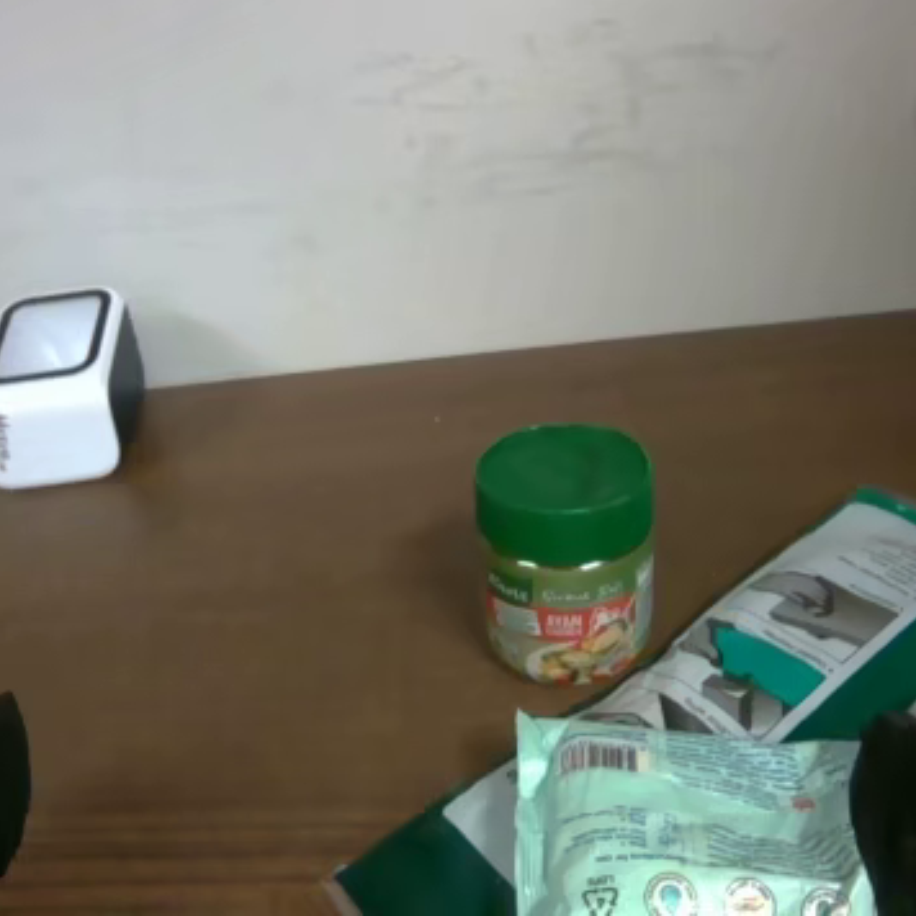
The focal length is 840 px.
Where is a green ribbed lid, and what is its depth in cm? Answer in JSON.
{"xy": [564, 477], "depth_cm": 30.0}
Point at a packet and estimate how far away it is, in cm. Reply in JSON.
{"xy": [677, 824], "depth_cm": 22.3}
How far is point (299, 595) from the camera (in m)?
0.399
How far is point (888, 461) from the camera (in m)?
0.439
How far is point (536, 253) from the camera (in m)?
0.587
